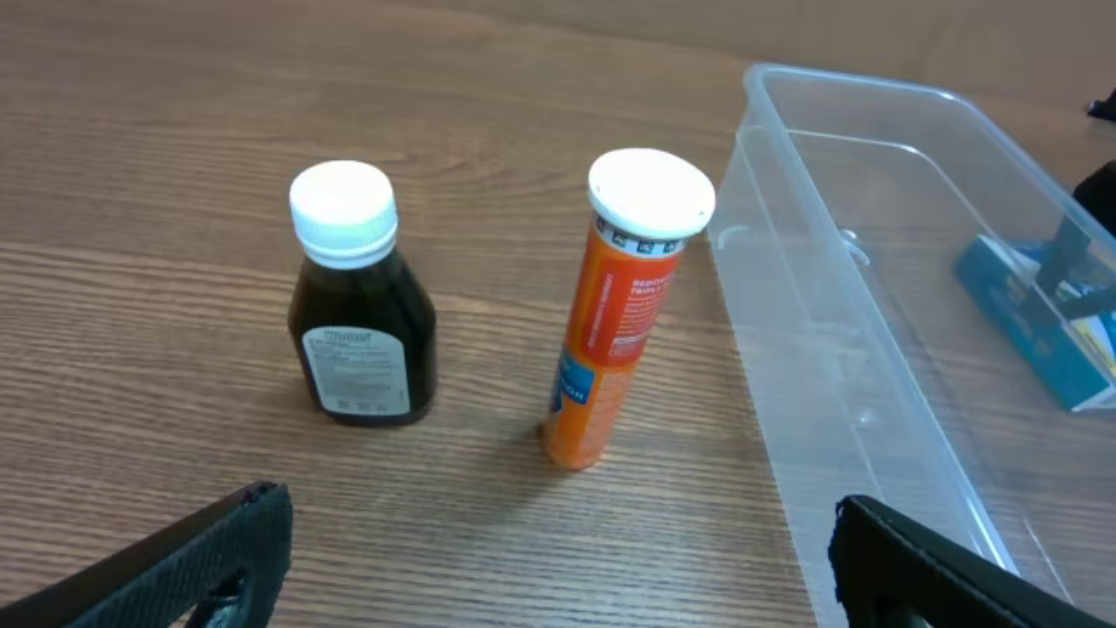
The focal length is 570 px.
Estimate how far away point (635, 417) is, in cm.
26.0
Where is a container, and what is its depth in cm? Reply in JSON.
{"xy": [653, 197], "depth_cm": 14.3}
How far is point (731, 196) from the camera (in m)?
0.318
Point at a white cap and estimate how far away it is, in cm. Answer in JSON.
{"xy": [342, 199], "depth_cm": 16.5}
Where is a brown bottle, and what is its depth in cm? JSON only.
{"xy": [361, 311], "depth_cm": 18.6}
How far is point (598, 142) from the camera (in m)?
0.412
